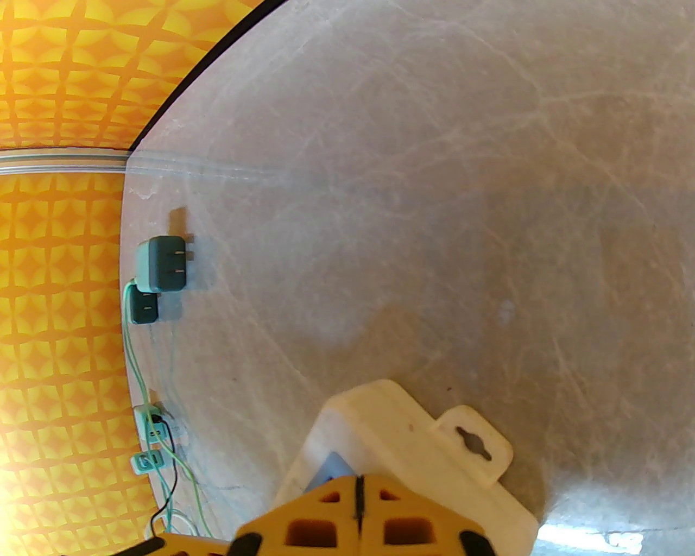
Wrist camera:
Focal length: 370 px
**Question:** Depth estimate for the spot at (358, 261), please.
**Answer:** 0.130 meters

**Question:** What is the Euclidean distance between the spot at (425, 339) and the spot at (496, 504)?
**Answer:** 0.057 meters

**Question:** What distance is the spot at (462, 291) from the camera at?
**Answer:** 0.103 meters

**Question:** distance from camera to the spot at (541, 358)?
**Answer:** 0.086 meters

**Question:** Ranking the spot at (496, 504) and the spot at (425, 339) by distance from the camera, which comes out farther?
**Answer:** the spot at (425, 339)

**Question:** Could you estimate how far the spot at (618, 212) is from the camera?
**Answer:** 0.069 meters

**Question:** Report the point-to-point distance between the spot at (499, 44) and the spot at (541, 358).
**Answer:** 0.095 meters

